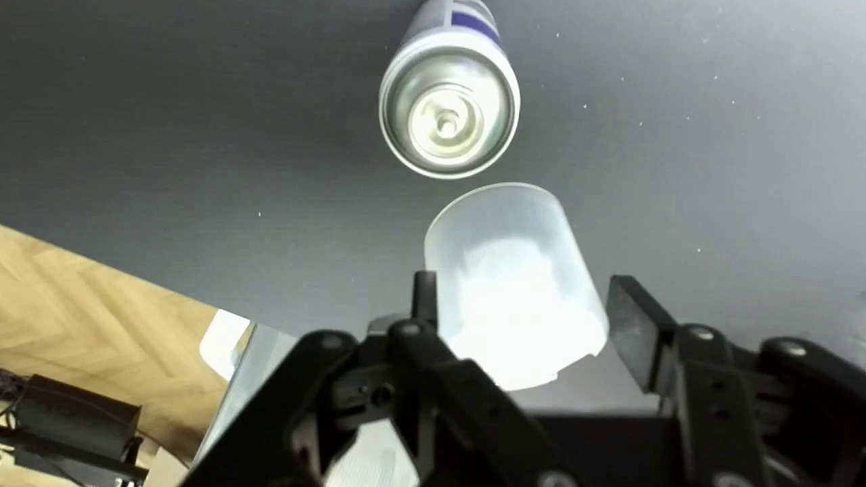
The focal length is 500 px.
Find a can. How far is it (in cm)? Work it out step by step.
Pixel: (449, 90)
Edges: (380, 89), (518, 89)
Apparent size = 518 - 380 = 138 px
Actual size ≈ 5.7 cm
Depth = focal length · actual size / apparent size = 500 · 5.7 / 138 = 20.7 cm
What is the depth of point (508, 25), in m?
0.34
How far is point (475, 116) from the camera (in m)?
0.20
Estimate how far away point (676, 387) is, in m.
0.10
